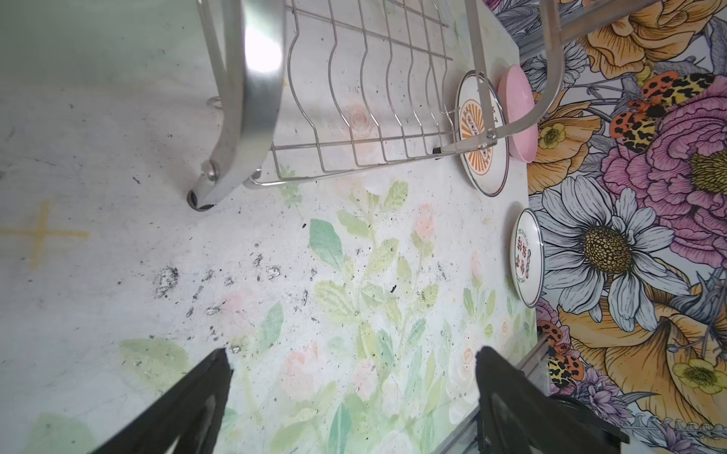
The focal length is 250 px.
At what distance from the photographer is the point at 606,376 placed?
594 millimetres

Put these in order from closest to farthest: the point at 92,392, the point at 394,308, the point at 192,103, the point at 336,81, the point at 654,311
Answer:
the point at 92,392, the point at 192,103, the point at 336,81, the point at 394,308, the point at 654,311

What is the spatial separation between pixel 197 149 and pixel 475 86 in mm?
455

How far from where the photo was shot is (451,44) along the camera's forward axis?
42.0 cm

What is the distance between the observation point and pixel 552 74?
254mm

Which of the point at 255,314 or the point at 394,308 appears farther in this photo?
the point at 394,308

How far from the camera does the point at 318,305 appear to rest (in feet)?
0.757

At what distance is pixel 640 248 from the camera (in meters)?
0.553

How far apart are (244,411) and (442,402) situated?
0.277 meters

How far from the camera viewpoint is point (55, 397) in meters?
0.129

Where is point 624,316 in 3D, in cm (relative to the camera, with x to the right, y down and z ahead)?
(60.5, 20.6, 57.2)

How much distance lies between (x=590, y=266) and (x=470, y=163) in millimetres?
460

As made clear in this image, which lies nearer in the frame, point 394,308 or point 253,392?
point 253,392

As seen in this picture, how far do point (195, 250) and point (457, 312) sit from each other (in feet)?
1.170

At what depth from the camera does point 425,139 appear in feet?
1.157

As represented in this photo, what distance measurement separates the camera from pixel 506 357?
0.494m

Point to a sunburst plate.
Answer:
(475,163)

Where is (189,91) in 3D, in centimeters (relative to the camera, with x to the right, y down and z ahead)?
(-11.3, -8.1, 17.5)

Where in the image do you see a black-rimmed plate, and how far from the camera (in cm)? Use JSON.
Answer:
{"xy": [527, 257], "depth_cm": 59.1}
